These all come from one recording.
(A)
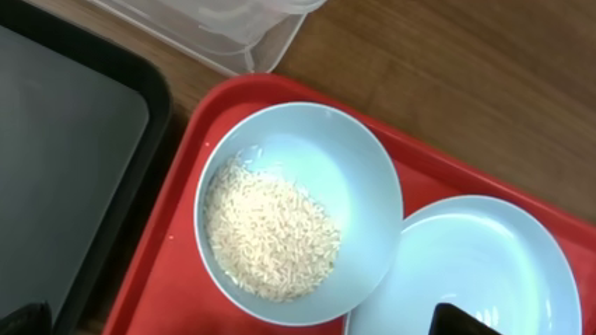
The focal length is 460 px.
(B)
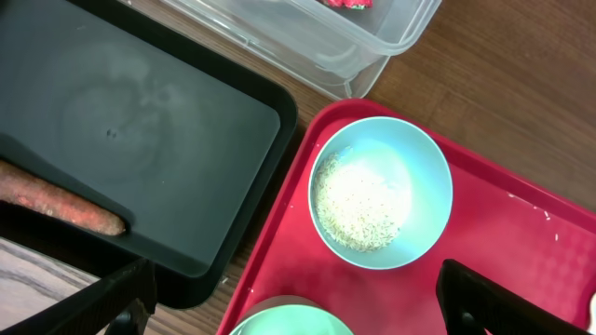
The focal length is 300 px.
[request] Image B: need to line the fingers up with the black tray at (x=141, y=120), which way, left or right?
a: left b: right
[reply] a
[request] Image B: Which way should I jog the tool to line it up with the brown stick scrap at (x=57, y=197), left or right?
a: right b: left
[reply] b
